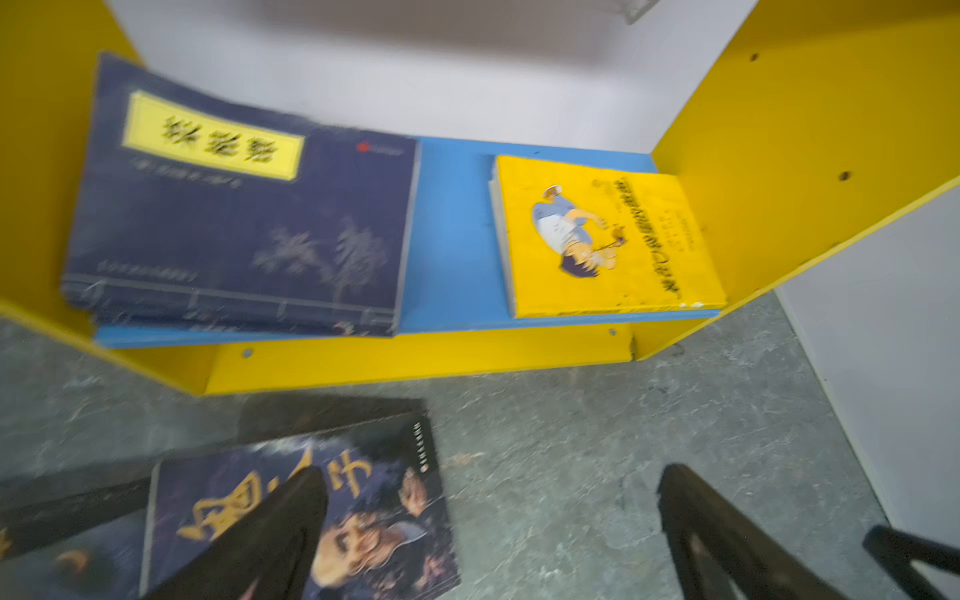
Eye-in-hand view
**Imagine a barrier running down the right edge of the frame. Which would be nearer to it sideways, the dark book located at [241, 217] or the yellow book located at [598, 232]?
Options: the yellow book | the dark book**
the yellow book

**Imagine wiping the image blank with a sideways stroke beginning at the right border. Does the dark book located at [241, 217] vanish ahead of the centre point?
Options: no | yes**
no

